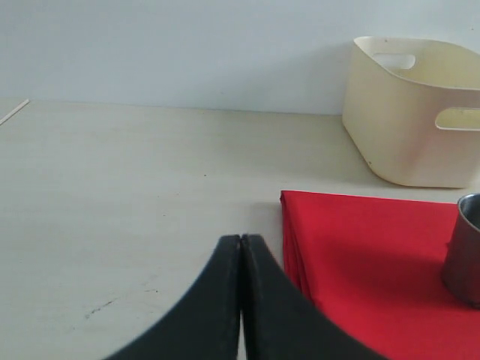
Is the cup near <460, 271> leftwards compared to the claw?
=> Nope.
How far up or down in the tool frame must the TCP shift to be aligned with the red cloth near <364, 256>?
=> Down: 5 inches.
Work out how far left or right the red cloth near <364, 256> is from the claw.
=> Right: 4 inches.
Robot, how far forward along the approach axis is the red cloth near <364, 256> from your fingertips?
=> 7 inches.
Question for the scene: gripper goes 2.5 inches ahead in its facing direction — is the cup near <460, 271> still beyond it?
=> Yep.
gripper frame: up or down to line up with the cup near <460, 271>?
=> Down.
